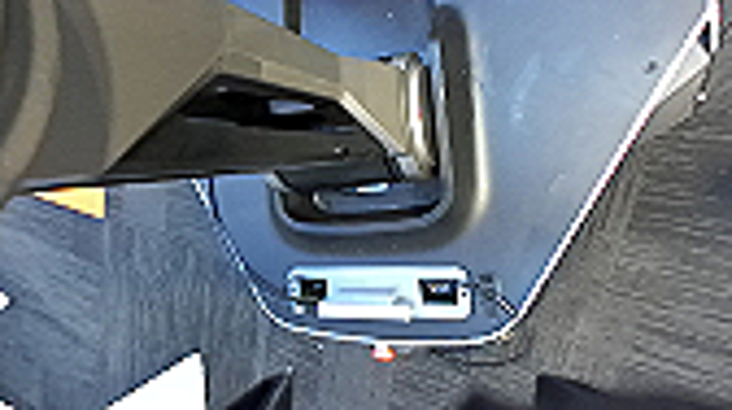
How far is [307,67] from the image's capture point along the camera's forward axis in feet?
0.761

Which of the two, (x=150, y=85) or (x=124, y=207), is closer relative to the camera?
(x=150, y=85)

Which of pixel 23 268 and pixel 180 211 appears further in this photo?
pixel 23 268

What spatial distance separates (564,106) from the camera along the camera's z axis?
365mm

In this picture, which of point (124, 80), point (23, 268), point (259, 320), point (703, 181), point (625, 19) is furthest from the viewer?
point (23, 268)

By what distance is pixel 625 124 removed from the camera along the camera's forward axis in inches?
13.55

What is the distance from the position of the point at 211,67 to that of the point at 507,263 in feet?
1.099

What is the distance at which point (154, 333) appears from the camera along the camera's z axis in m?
1.166

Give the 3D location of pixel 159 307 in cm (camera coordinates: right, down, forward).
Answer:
(-58.7, 29.6, 113.3)

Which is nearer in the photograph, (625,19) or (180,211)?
(625,19)

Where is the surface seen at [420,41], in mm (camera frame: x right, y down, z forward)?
(76, -196, 446)

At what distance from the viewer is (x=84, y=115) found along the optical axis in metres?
0.113

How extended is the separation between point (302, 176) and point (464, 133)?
18.0cm

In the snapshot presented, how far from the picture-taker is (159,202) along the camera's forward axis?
104.6 cm

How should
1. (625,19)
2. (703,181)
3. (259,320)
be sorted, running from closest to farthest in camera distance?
(625,19)
(703,181)
(259,320)

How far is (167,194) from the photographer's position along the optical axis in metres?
1.025

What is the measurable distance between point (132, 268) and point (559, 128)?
47.20 inches

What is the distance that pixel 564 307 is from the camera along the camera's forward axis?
26.23 inches

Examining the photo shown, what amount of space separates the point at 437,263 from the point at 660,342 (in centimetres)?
47.7

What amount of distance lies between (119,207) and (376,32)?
3.266ft

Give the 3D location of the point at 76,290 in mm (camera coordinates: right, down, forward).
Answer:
(-960, 281, 1300)

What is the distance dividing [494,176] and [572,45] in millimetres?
141

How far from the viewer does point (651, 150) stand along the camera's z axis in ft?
1.888
